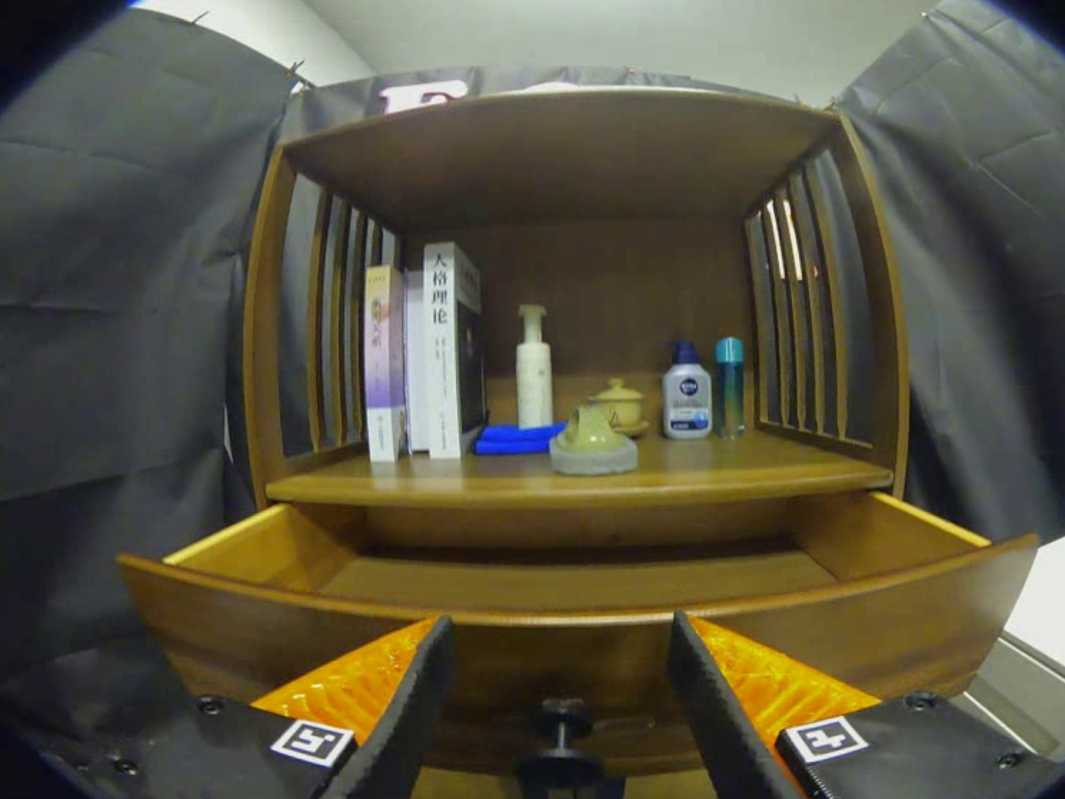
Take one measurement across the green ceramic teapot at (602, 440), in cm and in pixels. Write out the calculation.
Physical size ≈ 7.0 cm
Endpoints: (552, 440), (633, 440)
Apparent size = 633 - 552 = 81 px
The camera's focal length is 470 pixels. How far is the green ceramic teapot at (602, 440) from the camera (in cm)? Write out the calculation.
Depth = focal length * physical size / apparent size = 470 * 7.0 / 81 = 40.6 cm
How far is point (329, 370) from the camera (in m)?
0.484
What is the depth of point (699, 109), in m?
0.314
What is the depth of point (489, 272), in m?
0.653
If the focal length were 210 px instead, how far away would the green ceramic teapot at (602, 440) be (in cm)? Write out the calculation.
Depth = focal length * physical size / apparent size = 210 * 7.0 / 81 = 18.1 cm
